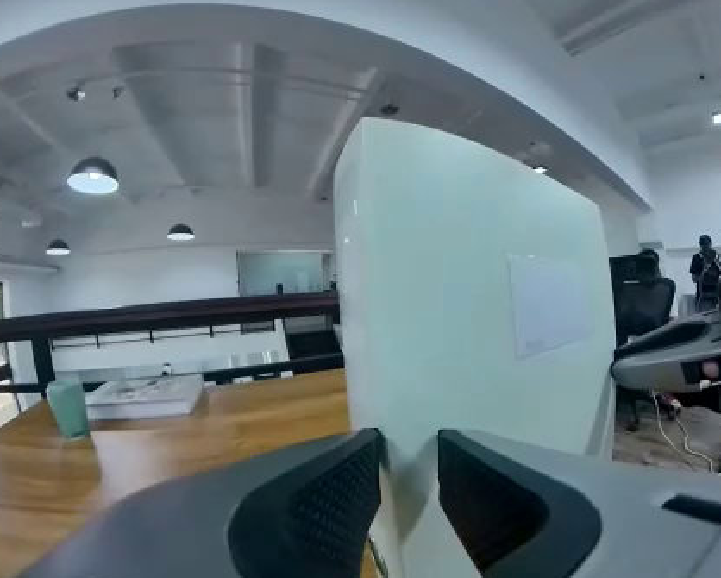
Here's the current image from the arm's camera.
What's the z-distance of the point at (347, 113) from the camera? Roughly is fine.
12 ft.
Give me the depth of the point at (266, 81). Roughly is fine.
It's 9 ft away.
I want the one farther from the camera, the point at (223, 440) or the point at (176, 297).
The point at (176, 297) is more distant.
In terms of depth, which comes first from the camera: the point at (568, 133) or the point at (240, 433)?
Looks like the point at (240, 433).
